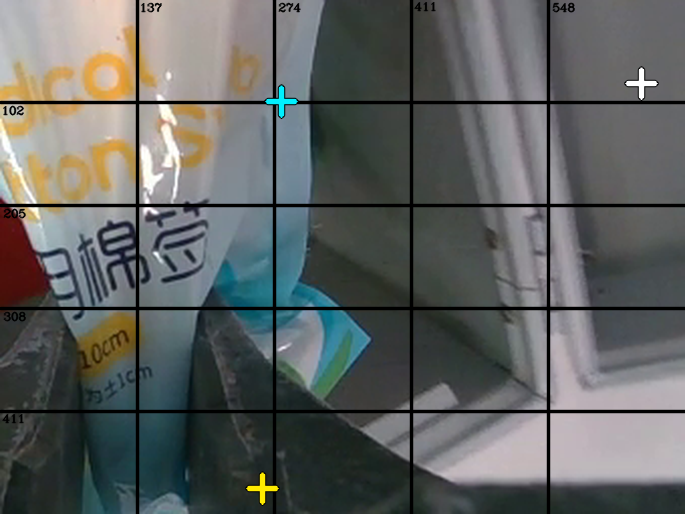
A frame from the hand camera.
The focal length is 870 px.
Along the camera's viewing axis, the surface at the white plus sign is 23 centimeters out.
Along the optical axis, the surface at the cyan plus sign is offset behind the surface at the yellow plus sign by 6 centimeters.
